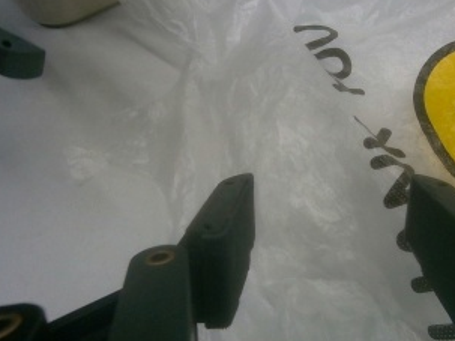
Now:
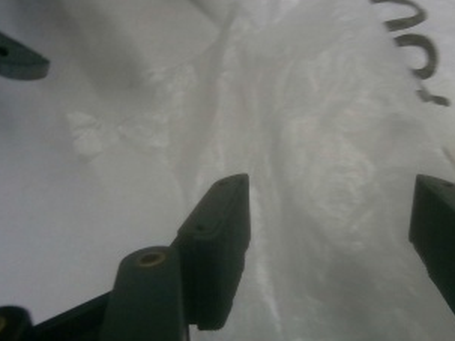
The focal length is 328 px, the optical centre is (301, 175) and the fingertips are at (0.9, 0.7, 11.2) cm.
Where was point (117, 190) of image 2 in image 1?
[110, 200]
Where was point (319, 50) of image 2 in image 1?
[255, 67]
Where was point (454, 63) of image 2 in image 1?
[363, 64]
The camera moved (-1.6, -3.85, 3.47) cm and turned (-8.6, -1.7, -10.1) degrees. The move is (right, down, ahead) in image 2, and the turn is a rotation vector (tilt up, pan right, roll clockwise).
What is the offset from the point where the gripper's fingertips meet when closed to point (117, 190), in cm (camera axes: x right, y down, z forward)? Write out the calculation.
In image 1: (110, 200)
Lens distortion: small
Without the rotation = (110, 200) rotated by (8.6, 1.7, 10.1) degrees = (124, 118)
Parallax in y = 118 - 190 = -72 px
Pixels from centre = 118 - 175 = -57 px
Depth = (focal length × move down - pixels from centre × move ahead) / parallax = (328 × (-3.85) - (-57) × 3.47) / (-72) = (-1262.8 - (-197.79)) / (-72) = -1065.01 / (-72) = 14.8 cm
Right of the camera = (x - centre x) × depth / focal length = (117 - 301) × 14.8 / 328 = -8.3 cm
Down from the camera = (y - centre y) × depth / focal length = (190 - 175) × 14.8 / 328 = 0.7 cm
Offset = (right, down, depth) - fingertips = (-8.3, 0.7, 14.8) - (0.9, 0.7, 11.2) = (-9.2, 0.0, 3.6) cm
Would the fingertips close on that exact spot? no
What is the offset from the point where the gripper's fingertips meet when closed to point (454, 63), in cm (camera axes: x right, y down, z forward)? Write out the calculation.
In image 1: (363, 64)
Lens distortion: small
Without the rotation = (363, 64) rotated by (8.6, 1.7, 10.1) degrees = (402, 20)
Parallax in x = 402 - 454 = -52 px
Pixels from centre = 402 - 301 = 101 px
Depth = (focal length × move right - pixels from centre × move ahead) / parallax = (328 × (-1.6) - 101 × 3.47) / (-52) = (-524.8 - 350.47) / (-52) = -875.27 / (-52) = 16.8 cm
Right of the camera = (x - centre x) × depth / focal length = (454 - 301) × 16.8 / 328 = 7.8 cm
Down from the camera = (y - centre y) × depth / focal length = (63 - 175) × 16.8 / 328 = -5.7 cm
Offset = (right, down, depth) - fingertips = (7.8, -5.7, 16.8) - (0.9, 0.7, 11.2) = (6.9, -6.4, 5.6) cm
Would the fingertips close on that exact spot? no
